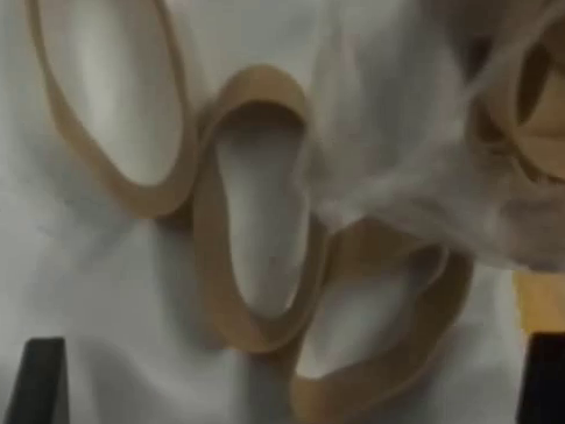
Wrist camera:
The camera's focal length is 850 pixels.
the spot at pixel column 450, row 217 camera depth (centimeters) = 15.8
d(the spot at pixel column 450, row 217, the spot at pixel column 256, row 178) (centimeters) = 3.5
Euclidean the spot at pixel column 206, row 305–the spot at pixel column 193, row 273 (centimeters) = 0.7
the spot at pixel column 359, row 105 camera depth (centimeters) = 15.2
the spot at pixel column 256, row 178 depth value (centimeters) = 16.3
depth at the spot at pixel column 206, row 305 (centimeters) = 17.3
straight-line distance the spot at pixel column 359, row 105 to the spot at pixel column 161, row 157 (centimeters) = 3.6
